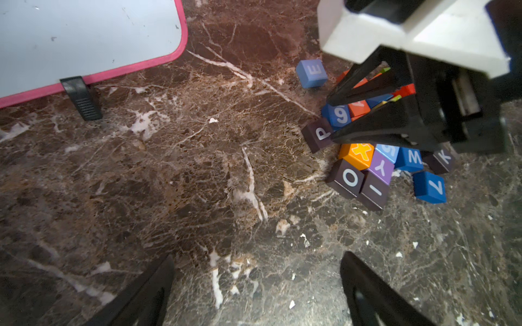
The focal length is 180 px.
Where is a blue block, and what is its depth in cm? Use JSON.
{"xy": [428, 184], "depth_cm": 22.2}
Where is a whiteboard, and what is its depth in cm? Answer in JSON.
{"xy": [62, 38], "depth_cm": 13.2}
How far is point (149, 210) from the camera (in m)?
0.152
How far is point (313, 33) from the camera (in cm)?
27.5
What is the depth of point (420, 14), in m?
0.073
